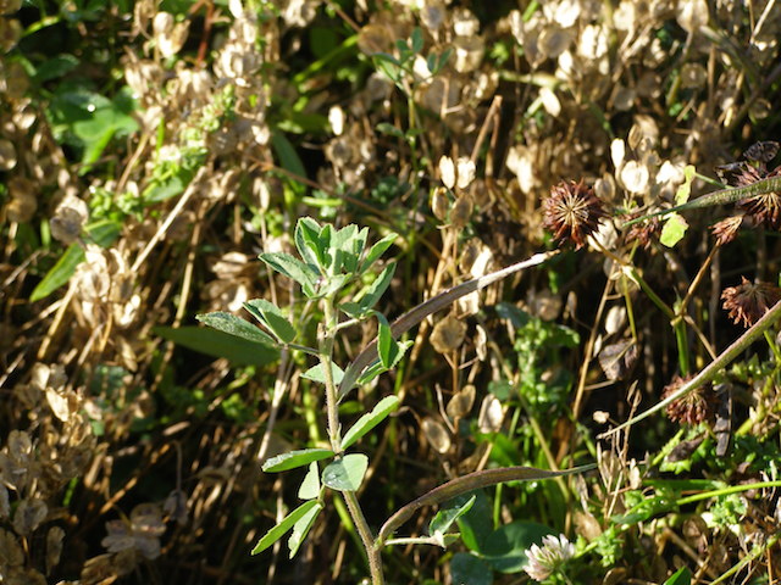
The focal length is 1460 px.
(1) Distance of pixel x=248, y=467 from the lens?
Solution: Depth: 39.4 cm.
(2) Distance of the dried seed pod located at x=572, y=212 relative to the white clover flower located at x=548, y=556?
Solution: That's roughly 7.4 cm.
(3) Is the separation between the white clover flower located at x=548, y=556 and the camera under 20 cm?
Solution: No.
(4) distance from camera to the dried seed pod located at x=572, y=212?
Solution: The camera is 29.9 cm from the dried seed pod located at x=572, y=212.
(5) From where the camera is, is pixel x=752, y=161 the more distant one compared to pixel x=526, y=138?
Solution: No.
